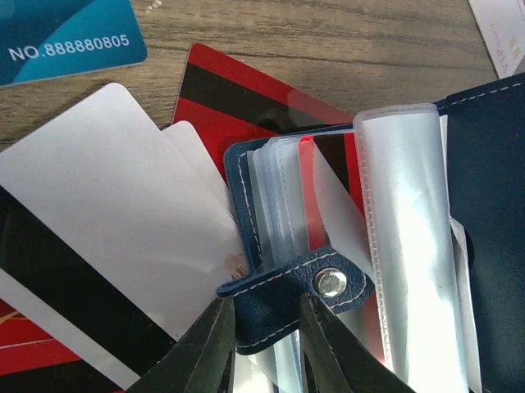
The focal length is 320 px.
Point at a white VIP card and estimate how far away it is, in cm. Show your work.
Location: (97, 173)
Opposite edges: (48, 123), (224, 282)
Size in the image = sqrt((224 - 48)^2 + (282 - 123)^2) = 237 px
Actual size: about 6.5 cm
Distance from the camera = focal length * actual size / size in the image = 320 * 6.5 / 237 = 8.8 cm
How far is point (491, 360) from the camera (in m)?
0.097
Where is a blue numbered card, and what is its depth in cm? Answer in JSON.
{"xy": [53, 38], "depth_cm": 7.8}
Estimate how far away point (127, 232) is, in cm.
8.8
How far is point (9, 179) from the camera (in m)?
0.074
